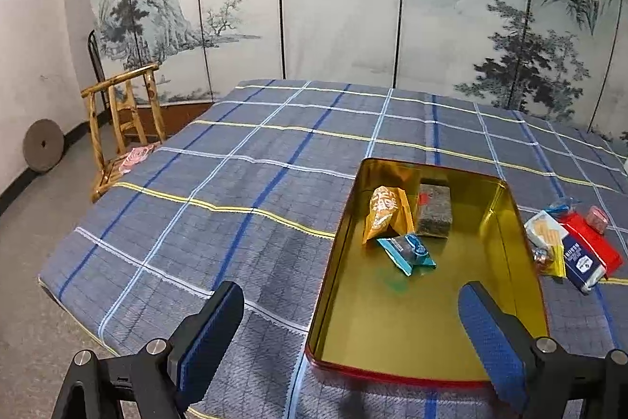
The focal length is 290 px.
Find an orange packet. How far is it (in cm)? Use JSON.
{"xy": [387, 211], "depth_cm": 28.8}
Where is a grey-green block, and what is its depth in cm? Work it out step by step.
Position in the image: (434, 209)
Opposite edges: (416, 209), (452, 212)
Size in the image = √((452 − 416)² + (212 − 209)²) = 36 px
Actual size ≈ 3.9 cm
Depth = focal length × actual size / size in the image = 290 × 3.9 / 36 = 31.4 cm
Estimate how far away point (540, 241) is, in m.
0.290
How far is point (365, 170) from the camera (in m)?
0.331
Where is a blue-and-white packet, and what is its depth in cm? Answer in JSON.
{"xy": [581, 264], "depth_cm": 25.7}
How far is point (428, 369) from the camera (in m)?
0.201
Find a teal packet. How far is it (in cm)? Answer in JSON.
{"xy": [409, 254], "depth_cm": 26.4}
